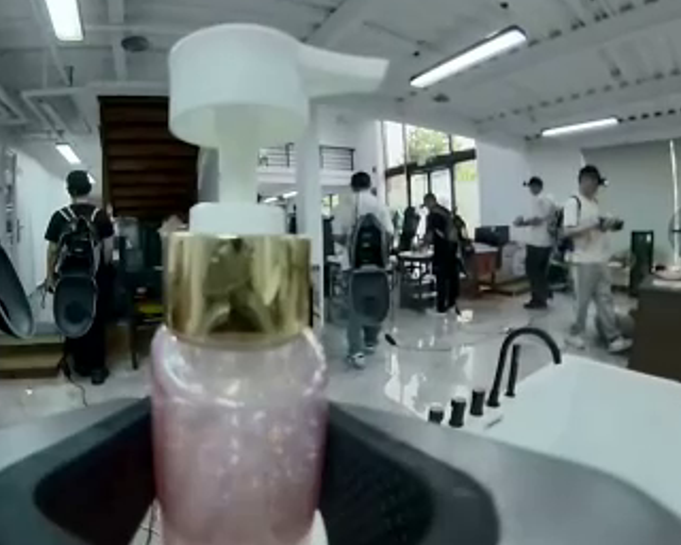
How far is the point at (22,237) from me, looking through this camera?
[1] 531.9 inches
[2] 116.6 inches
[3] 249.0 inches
2
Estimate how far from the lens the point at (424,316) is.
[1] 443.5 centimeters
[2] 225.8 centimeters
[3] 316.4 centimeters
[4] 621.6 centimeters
1
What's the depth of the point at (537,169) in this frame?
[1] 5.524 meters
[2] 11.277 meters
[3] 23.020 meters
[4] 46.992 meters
1
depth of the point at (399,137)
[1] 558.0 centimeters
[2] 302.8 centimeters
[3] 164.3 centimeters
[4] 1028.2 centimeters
1
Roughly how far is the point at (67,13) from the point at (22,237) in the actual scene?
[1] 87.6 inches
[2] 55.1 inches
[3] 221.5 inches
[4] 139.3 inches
4
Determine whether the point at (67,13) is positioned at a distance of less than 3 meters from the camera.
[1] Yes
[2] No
1
